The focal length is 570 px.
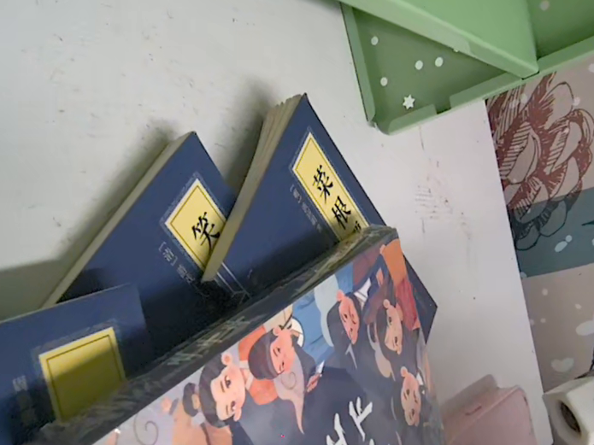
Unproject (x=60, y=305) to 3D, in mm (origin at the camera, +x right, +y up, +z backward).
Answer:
(-79, -27, -190)

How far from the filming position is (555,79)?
0.746 meters

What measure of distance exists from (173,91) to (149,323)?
11.7cm

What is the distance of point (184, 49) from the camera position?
1.022 feet

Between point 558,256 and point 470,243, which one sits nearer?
point 470,243

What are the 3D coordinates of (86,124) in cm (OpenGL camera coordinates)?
(-8.9, 3.7, -25.0)

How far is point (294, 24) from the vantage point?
40.9 centimetres

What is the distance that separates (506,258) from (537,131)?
0.591ft

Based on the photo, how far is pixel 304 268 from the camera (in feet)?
0.954

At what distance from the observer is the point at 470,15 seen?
0.288 metres

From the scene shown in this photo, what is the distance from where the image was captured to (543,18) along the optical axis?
0.395m

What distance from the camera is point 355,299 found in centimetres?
29.5

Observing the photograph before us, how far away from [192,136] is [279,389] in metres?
0.117

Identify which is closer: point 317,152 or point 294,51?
point 317,152

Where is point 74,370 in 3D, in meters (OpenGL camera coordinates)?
(-0.075, -0.047, -0.188)

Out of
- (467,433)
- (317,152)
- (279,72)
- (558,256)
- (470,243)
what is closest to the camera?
(317,152)

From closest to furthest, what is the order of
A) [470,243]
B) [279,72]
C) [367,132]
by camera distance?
[279,72] < [367,132] < [470,243]

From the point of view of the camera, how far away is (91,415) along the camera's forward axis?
0.560 ft

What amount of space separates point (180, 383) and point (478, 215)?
1.634ft

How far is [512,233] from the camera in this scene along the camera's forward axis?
77.7 centimetres

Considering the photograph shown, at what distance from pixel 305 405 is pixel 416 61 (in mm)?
281

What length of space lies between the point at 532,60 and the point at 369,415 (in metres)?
0.233

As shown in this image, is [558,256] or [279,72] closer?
[279,72]
